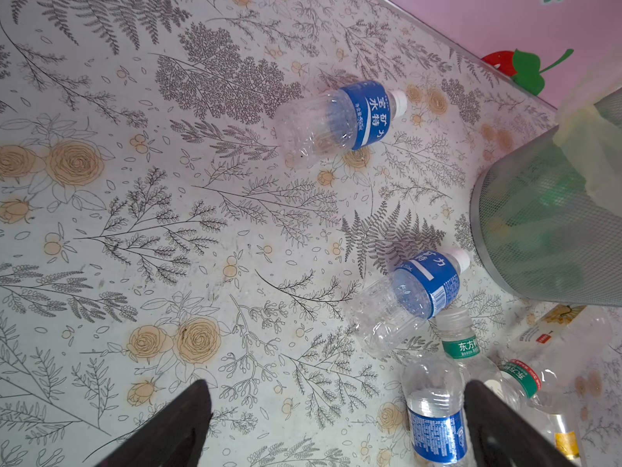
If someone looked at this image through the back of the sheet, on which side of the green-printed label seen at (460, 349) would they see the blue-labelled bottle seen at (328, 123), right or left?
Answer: Right
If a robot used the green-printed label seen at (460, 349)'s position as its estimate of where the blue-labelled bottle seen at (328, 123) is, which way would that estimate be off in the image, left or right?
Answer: Right
